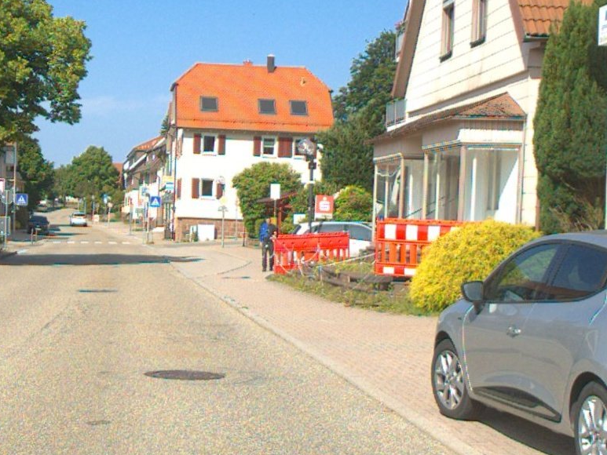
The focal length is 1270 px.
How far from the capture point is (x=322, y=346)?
15.6 m

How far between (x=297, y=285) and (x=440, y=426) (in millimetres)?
19313

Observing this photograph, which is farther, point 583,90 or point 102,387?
point 583,90

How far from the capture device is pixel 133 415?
393 inches

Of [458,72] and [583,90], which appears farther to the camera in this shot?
[458,72]

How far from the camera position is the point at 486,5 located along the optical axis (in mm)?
27058

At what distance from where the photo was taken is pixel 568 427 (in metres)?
8.61

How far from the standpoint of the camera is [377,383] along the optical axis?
12023 millimetres

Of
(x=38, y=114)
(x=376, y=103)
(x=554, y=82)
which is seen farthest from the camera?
(x=376, y=103)

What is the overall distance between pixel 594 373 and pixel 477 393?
2072 mm

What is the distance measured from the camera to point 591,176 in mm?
20691

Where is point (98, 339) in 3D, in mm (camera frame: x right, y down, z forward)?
(-2671, 1397, 16391)

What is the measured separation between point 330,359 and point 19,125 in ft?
92.9

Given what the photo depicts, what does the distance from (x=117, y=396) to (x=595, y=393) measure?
466 centimetres

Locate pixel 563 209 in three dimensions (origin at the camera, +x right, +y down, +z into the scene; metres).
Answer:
(4.15, -0.29, 21.18)

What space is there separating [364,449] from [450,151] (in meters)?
19.4

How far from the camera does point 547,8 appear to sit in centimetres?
2394

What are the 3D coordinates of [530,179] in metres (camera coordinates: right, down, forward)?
(4.12, -0.85, 23.99)

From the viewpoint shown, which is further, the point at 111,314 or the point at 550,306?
the point at 111,314

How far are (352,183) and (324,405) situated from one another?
163 feet

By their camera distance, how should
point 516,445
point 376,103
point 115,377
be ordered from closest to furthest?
1. point 516,445
2. point 115,377
3. point 376,103

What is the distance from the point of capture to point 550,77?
20985 millimetres

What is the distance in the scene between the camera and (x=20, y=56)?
43.0 m
